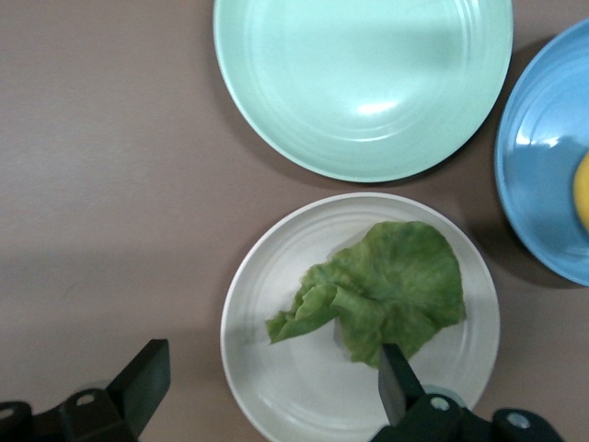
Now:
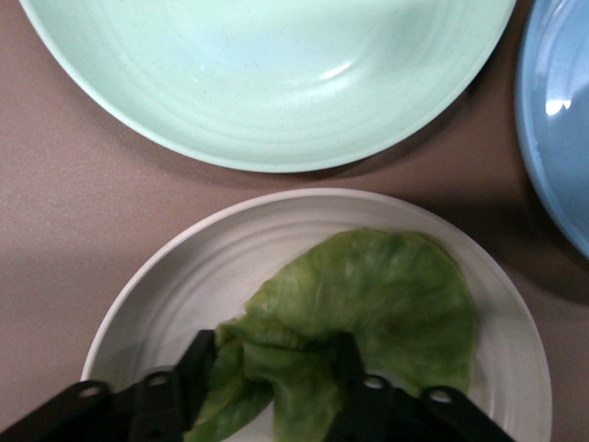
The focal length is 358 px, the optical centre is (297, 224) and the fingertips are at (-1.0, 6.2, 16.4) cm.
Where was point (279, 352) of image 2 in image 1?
[347, 292]
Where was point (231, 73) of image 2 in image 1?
[325, 117]
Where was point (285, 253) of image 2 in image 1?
[347, 230]
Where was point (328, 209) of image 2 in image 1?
[376, 205]
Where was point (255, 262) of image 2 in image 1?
[327, 234]
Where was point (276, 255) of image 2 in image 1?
[341, 231]
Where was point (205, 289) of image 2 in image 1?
[295, 248]
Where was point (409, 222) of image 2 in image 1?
[426, 217]
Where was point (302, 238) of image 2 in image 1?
[358, 222]
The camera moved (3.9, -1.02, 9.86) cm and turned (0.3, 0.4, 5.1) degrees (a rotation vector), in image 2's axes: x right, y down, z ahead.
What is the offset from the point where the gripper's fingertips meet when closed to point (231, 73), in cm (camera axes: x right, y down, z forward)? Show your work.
In image 1: (325, 117)
Lens distortion: small
Without the rotation = (325, 117) rotated by (-0.3, -0.4, -5.1) degrees = (313, 117)
Parallax in x = 313 − 231 = 82 px
Pixels from centre = 313 − 297 = 16 px
Depth = (focal length × move right − pixels from centre × move ahead) / parallax = (358 × 3.9 − 16 × 9.86) / 82 = (1396.2 − 157.76) / 82 = 1238.44 / 82 = 15.1 cm
Right of the camera = (x − centre x) × depth / focal length = (231 − 297) × 15.1 / 358 = -2.8 cm
Down from the camera = (y − centre y) × depth / focal length = (73 − 224) × 15.1 / 358 = -6.4 cm
Offset = (right, down, depth) − fingertips = (-2.8, -6.4, 15.1) − (-1.0, 6.2, 16.4) = (-1.8, -12.6, -1.3) cm
Between the fingers? no
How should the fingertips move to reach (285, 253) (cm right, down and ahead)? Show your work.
In image 1: (347, 230)
Lens distortion: small
Without the rotation = (347, 230) rotated by (-0.3, -0.4, -5.1) degrees = (345, 228)
Parallax in x = 345 − 285 = 60 px
Pixels from centre = 345 − 297 = 48 px
Depth = (focal length × move right − pixels from centre × move ahead) / parallax = (358 × 3.9 − 48 × 9.86) / 60 = (1396.2 − 473.28) / 60 = 922.92 / 60 = 15.4 cm
Right of the camera = (x − centre x) × depth / focal length = (285 − 297) × 15.4 / 358 = -0.5 cm
Down from the camera = (y − centre y) × depth / focal length = (253 − 224) × 15.4 / 358 = 1.2 cm
Offset = (right, down, depth) − fingertips = (-0.5, 1.2, 15.4) − (-1.0, 6.2, 16.4) = (0.5, -5.0, -1.0) cm
Between the fingers? no
